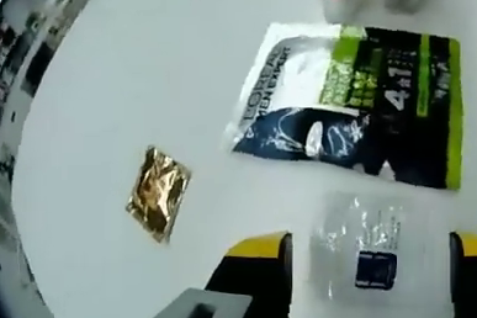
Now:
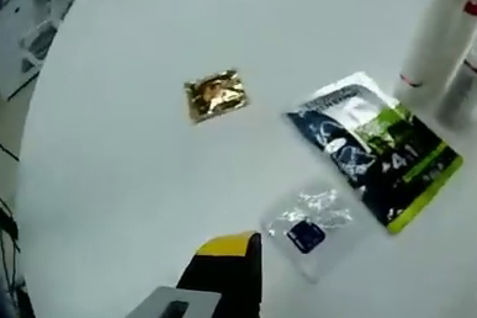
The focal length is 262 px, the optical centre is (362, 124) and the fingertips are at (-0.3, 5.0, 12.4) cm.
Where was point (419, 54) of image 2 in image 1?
out of view
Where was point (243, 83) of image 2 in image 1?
[169, 155]
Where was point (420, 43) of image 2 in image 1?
out of view
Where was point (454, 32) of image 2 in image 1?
out of view
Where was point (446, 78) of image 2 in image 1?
out of view
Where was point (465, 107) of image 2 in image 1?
out of view
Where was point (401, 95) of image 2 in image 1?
[335, 16]
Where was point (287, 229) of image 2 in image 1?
[353, 282]
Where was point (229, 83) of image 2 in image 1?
[157, 165]
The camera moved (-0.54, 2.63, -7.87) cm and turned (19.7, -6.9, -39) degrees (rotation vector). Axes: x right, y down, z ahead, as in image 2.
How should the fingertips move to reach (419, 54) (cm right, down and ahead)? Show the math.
Match in image 1: out of view, so can't triangulate
Estimated depth ≈ 25.2 cm
Right of the camera ≈ 5.7 cm
Down from the camera ≈ -7.0 cm
Offset = (right, down, depth) − fingertips = (5.7, -7.0, 25.2) − (-0.3, 5.0, 12.4) = (6.0, -12.0, 12.8) cm
Is that point where the fingertips would close? no
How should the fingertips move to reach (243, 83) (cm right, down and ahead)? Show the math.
Match in image 1: (169, 155)
Lens distortion: too large to triangulate
Estimated depth ≈ 26.4 cm
Right of the camera ≈ -13.1 cm
Down from the camera ≈ -4.5 cm
Offset = (right, down, depth) − fingertips = (-13.1, -4.5, 26.4) − (-0.3, 5.0, 12.4) = (-12.8, -9.5, 14.0) cm
Is that point where the fingertips would close? no
